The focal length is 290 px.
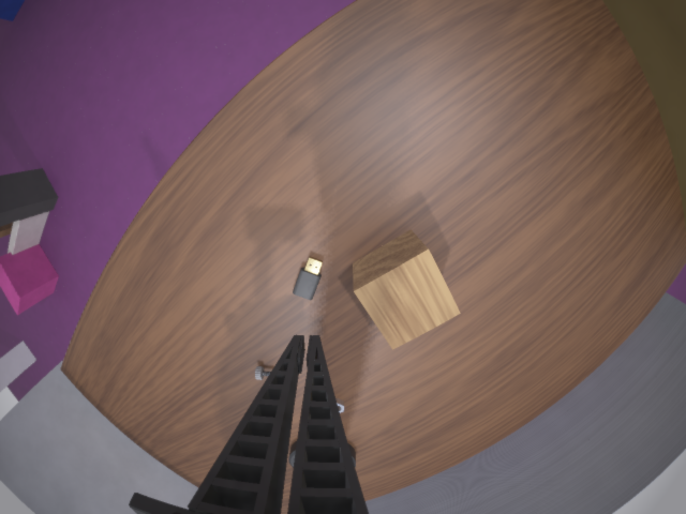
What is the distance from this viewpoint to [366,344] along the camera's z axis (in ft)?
0.902

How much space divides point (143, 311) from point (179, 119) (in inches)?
33.69

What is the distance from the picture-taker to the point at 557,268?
9.71 inches

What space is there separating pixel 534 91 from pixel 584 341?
30.5 cm

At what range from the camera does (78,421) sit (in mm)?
304

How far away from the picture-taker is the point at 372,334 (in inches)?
10.68

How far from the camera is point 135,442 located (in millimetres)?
369

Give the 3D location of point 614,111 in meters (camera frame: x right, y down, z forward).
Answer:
(0.294, -0.157, 0.190)

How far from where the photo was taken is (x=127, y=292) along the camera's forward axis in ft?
0.872

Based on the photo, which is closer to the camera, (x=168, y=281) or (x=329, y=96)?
(x=329, y=96)

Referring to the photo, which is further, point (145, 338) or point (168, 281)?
point (145, 338)

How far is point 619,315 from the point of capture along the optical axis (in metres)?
0.266

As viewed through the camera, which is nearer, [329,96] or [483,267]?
[329,96]

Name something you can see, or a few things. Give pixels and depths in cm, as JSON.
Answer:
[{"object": "cube", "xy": [403, 289], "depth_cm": 19.4}, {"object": "USB stick", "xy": [308, 278], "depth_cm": 24.4}, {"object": "bolt", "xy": [261, 373], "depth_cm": 27.6}]

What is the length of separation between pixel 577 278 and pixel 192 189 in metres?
0.401

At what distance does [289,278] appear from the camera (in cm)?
25.5

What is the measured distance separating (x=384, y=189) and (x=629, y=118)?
12.29 inches

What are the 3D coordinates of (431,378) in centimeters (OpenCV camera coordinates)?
(9.6, 13.2, 28.9)
